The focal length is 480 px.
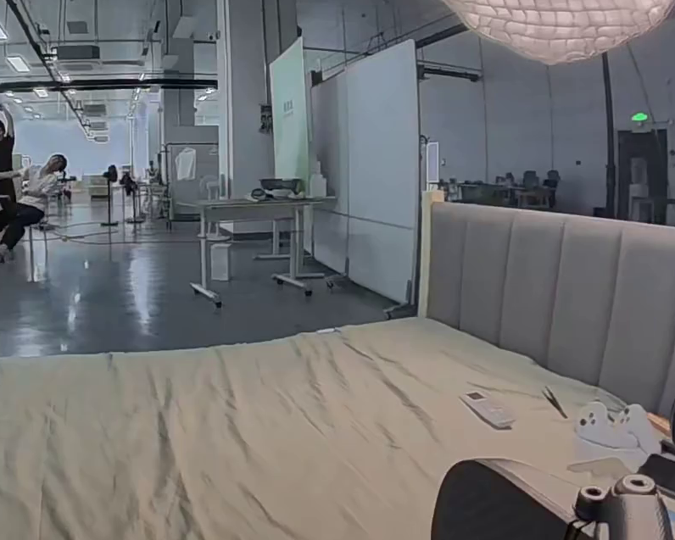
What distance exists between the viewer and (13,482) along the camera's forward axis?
1.796ft

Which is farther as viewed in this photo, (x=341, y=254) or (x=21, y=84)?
(x=21, y=84)

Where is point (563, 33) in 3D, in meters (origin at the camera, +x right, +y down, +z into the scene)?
(0.714, -0.641, 1.252)

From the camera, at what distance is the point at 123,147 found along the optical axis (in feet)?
22.73

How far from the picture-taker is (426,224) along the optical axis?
4.946 feet

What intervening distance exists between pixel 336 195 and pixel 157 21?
526.8cm

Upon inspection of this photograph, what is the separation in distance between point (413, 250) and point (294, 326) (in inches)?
36.36

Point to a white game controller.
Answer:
(612, 429)

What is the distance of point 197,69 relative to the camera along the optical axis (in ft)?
23.71

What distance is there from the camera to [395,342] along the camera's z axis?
4.303ft

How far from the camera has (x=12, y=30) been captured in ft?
19.03

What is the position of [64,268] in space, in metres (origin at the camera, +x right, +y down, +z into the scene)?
(-2.711, 0.018, 4.296)

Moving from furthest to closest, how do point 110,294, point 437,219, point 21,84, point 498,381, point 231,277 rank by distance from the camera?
point 21,84, point 231,277, point 110,294, point 437,219, point 498,381

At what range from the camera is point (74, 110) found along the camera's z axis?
6.28 meters

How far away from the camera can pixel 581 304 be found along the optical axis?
3.401ft

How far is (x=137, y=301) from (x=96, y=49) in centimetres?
557.1

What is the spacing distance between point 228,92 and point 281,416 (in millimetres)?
5874

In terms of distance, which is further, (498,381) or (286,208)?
(286,208)
